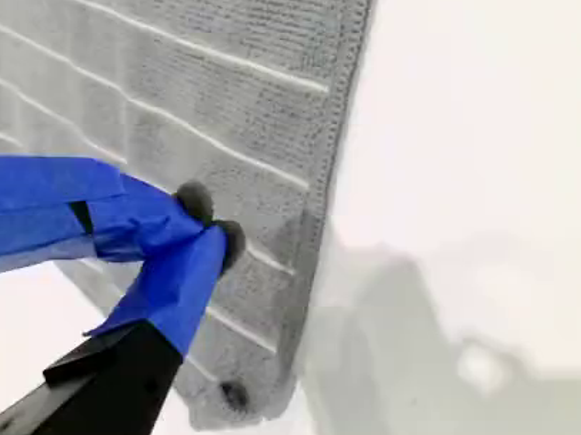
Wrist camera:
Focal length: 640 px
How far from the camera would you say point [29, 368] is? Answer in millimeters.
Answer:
299 millimeters
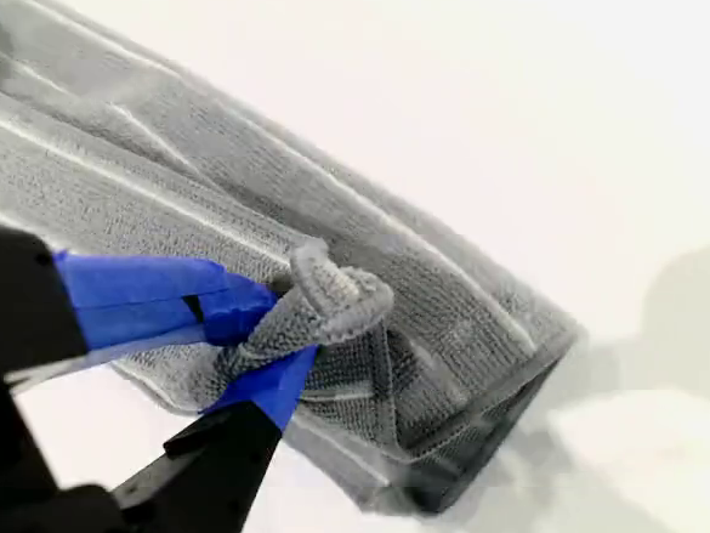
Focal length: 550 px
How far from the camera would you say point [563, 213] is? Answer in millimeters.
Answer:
172 millimeters
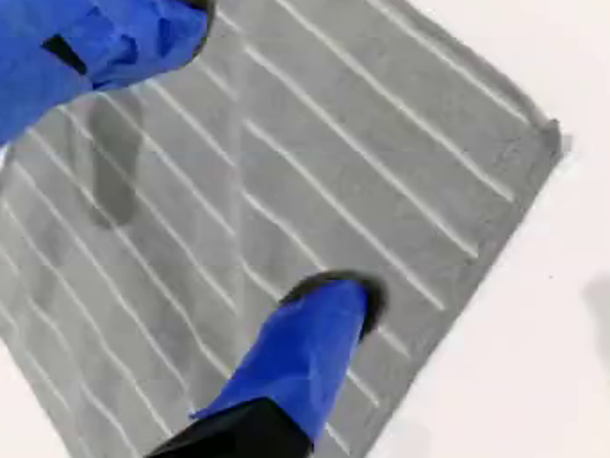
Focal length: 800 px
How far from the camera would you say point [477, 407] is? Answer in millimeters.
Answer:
274 millimeters
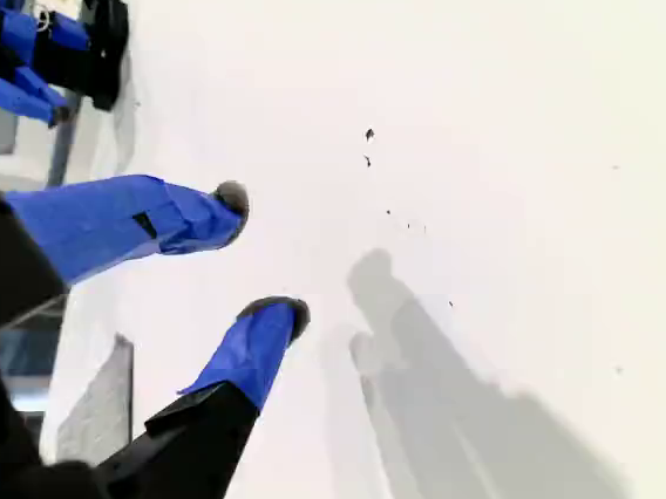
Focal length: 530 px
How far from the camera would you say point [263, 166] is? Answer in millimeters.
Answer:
211 millimeters
